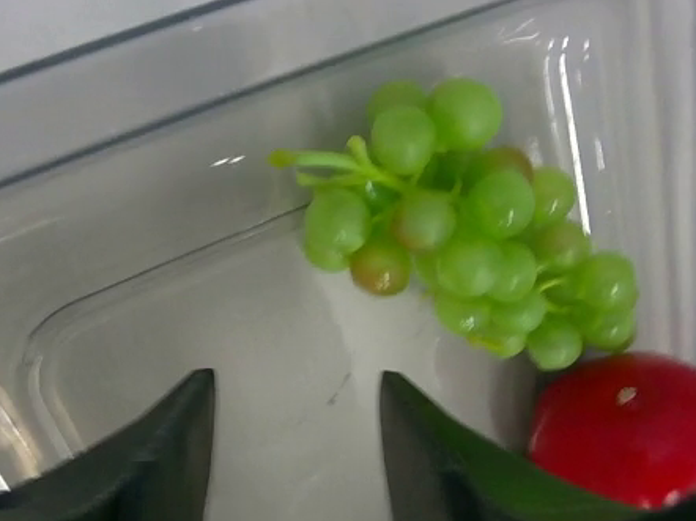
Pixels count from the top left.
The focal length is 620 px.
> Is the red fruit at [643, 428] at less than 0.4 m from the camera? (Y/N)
Y
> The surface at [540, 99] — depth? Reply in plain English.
From the lens, the surface at [540, 99] is about 0.230 m away.
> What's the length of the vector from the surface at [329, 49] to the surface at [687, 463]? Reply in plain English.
A string stretched from the surface at [329, 49] to the surface at [687, 463] would measure 0.176 m.
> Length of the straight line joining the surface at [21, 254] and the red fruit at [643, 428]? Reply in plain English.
The surface at [21, 254] and the red fruit at [643, 428] are 0.206 m apart.
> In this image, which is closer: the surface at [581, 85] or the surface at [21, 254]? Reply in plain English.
For the surface at [581, 85] versus the surface at [21, 254], closer to the camera is the surface at [21, 254].
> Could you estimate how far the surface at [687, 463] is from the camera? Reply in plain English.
Along the camera's viewing axis, the surface at [687, 463] is 0.204 m out.
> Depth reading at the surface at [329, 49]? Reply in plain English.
The surface at [329, 49] sits 0.194 m from the camera.
